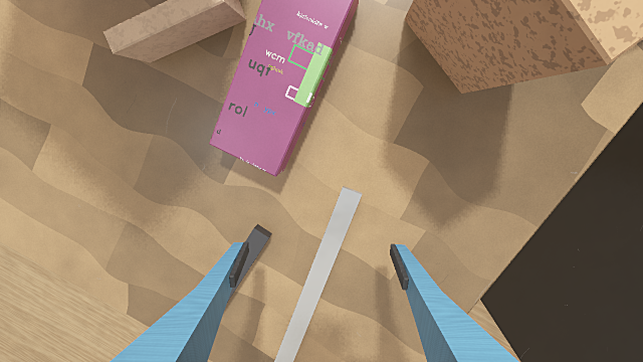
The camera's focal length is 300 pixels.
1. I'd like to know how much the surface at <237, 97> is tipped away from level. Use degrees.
0
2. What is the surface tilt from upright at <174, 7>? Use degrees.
90
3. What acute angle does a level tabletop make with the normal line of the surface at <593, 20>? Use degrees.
90
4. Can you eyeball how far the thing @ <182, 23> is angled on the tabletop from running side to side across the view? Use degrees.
19
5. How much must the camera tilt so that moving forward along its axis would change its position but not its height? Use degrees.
76
